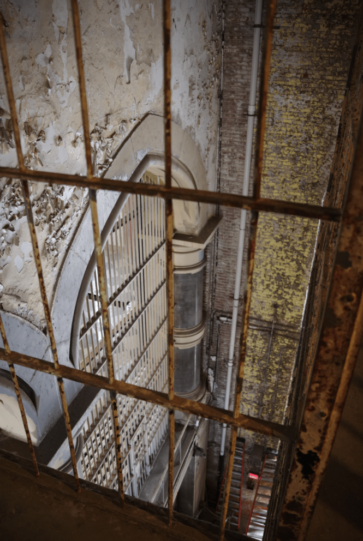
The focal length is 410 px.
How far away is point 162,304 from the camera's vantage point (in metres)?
5.43

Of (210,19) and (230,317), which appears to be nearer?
(210,19)

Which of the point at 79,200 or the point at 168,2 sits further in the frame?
the point at 79,200

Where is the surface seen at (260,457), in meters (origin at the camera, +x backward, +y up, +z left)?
(-7.48, -3.44, -1.45)

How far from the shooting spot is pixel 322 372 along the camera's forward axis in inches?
38.9

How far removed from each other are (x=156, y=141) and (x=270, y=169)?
2.37 m

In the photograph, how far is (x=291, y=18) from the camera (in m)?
4.89

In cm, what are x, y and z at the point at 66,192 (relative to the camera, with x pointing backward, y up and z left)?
(-259, 50, 73)

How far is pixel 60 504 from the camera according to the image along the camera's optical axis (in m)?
1.48

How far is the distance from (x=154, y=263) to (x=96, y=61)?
2564 millimetres

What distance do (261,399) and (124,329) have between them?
3.83m

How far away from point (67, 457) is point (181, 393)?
3.68 m

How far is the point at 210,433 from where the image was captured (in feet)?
25.7

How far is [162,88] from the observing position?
3.82 metres

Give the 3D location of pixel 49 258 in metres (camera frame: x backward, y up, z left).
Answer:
(-2.57, 0.08, 0.84)

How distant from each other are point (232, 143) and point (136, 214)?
7.14 ft

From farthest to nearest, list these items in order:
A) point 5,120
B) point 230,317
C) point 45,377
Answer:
1. point 230,317
2. point 45,377
3. point 5,120

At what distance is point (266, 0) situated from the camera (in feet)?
15.9

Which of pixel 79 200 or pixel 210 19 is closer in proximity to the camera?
pixel 79 200

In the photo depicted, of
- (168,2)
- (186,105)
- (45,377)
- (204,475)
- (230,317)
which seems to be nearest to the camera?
(168,2)

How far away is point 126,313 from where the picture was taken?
14.2 ft

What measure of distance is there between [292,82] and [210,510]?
771 cm

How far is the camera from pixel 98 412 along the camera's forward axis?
3.88m
